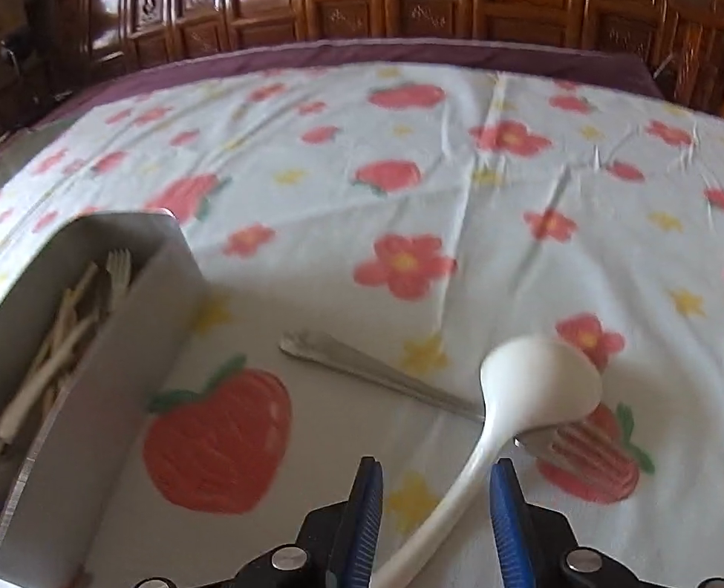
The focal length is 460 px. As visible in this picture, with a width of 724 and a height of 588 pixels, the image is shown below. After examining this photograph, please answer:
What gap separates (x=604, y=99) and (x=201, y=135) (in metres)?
0.434

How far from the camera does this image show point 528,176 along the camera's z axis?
1.034 feet

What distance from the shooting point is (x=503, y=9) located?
925mm

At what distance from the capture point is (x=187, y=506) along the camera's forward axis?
177 millimetres

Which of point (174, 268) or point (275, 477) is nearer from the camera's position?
point (275, 477)

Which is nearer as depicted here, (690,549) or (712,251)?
(690,549)

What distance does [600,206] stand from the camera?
11.18 inches

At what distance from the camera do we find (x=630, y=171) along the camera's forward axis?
0.316 meters

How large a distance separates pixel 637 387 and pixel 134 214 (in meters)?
0.295

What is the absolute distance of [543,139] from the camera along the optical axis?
1.171ft

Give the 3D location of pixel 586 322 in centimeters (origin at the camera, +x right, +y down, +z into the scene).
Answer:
(11.6, 1.3, 21.6)

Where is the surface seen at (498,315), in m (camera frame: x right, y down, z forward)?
(0.070, 0.010, 0.227)

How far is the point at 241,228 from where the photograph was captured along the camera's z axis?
0.311m

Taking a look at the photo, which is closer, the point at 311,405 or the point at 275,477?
the point at 275,477

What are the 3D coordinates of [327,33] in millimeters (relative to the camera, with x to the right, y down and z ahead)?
(-119, -716, 1112)

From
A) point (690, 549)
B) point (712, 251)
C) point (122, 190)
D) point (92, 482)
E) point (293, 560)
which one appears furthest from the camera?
point (122, 190)

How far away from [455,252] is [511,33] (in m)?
0.972

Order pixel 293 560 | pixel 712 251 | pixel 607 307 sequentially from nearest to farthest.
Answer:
pixel 293 560 < pixel 607 307 < pixel 712 251

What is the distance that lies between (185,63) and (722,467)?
1500mm

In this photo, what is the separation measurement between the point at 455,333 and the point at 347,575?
0.163m

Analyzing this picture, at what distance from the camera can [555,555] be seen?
7.1 centimetres

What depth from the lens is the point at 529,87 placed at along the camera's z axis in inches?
17.62

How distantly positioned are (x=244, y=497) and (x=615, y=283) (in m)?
0.224
